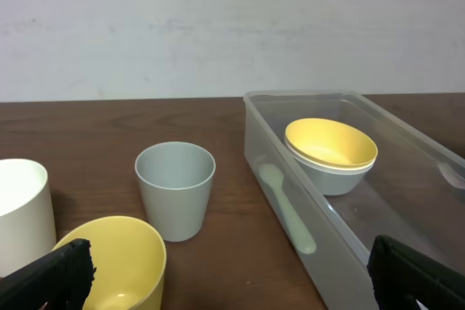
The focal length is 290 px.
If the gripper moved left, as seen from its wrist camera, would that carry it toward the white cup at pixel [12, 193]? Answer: yes
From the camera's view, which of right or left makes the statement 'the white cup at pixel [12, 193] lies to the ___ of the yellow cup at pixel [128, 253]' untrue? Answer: right
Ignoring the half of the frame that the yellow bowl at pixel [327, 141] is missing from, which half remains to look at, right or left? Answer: right
